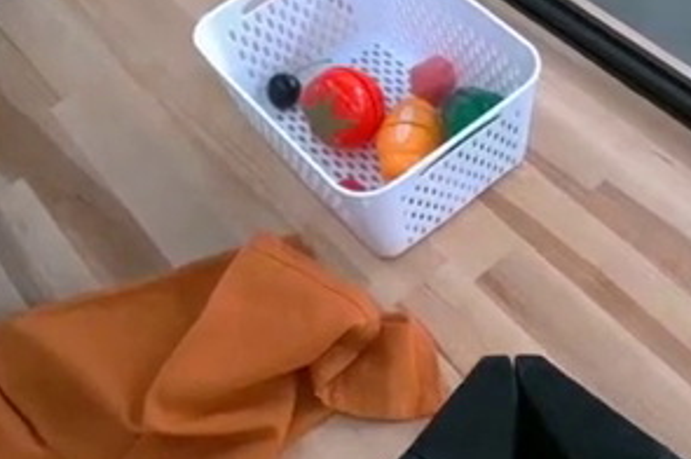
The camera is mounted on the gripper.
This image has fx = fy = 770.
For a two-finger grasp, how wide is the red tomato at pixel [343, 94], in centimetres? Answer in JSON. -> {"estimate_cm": 5.3}
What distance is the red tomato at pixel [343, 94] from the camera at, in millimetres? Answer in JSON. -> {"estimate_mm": 490}
